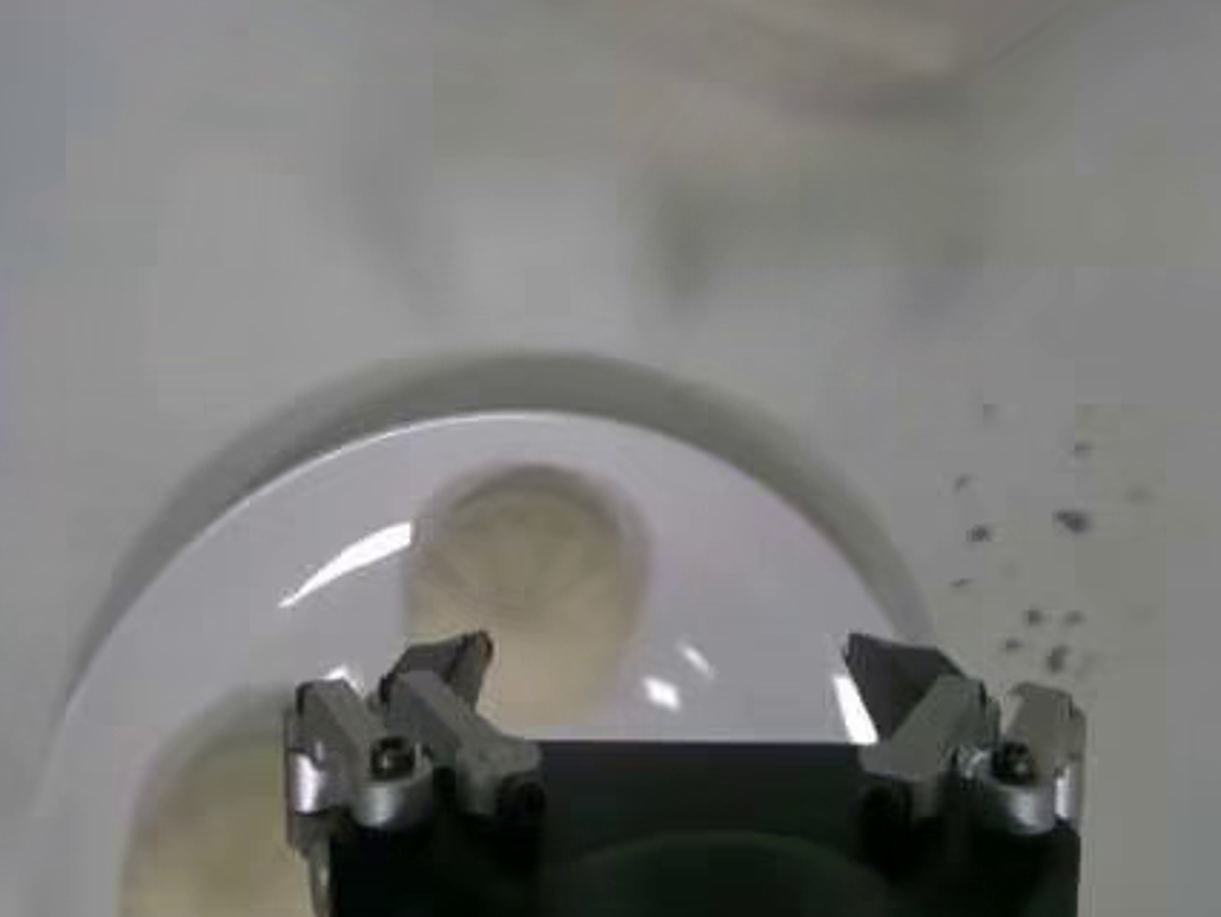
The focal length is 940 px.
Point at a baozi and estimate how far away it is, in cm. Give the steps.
Pixel: (523, 557)
Endpoints: (440, 500), (615, 668)
Size in the image = sqrt((615 - 440)**2 + (668 - 500)**2) = 243 px
Actual size ~ 8.8 cm
Distance = focal length * actual size / size in the image = 940 * 8.8 / 243 = 34.0 cm
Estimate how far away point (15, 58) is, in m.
0.330
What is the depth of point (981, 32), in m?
0.324
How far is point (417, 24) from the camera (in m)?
0.347
